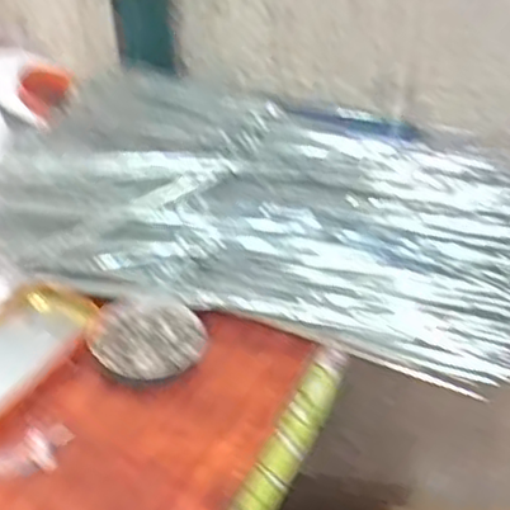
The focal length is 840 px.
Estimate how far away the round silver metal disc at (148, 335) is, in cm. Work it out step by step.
Edge pixels: (87, 338), (209, 338)
True size ≈ 9.2 cm
Size in pixels = 209 - 87 = 122 px
Depth = focal length · true size / size in pixels = 840 · 9.2 / 122 = 63.3 cm
